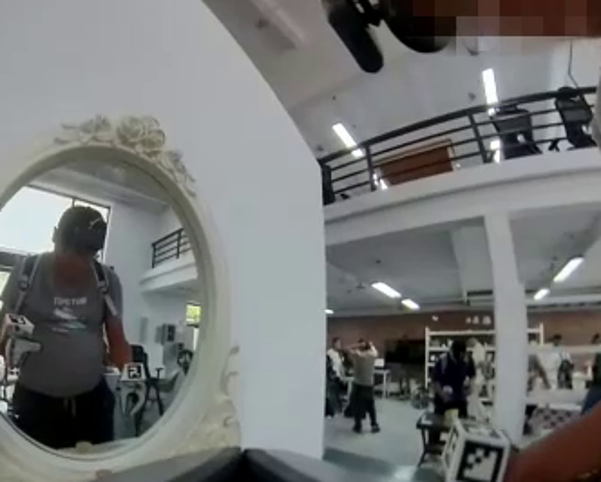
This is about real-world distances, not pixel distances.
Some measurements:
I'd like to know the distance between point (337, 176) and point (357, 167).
I get 0.32 m.
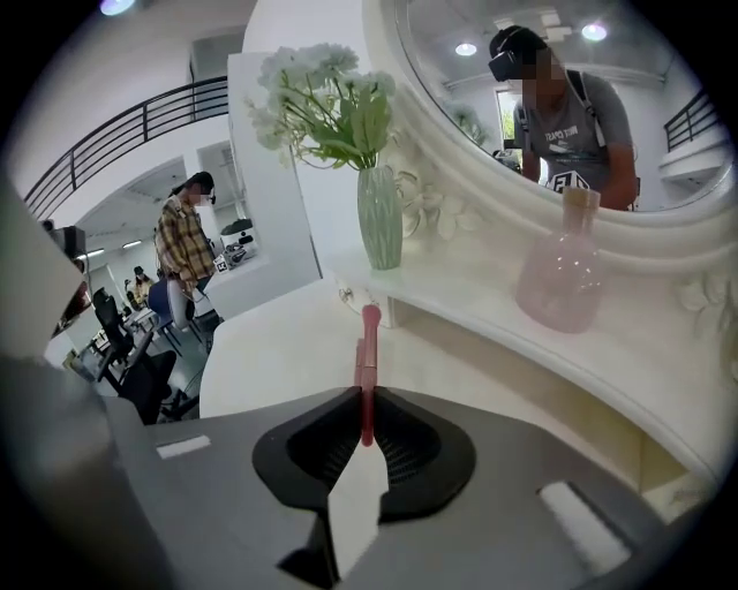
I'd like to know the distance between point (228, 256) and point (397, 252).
I get 1.08 m.
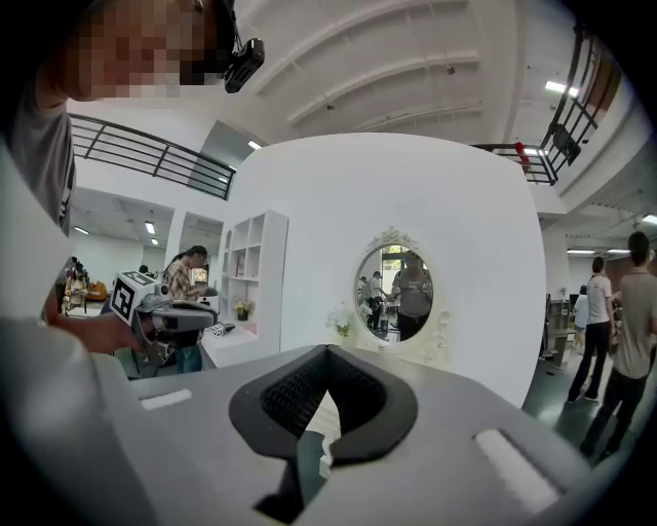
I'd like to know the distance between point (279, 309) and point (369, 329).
I get 0.87 m.
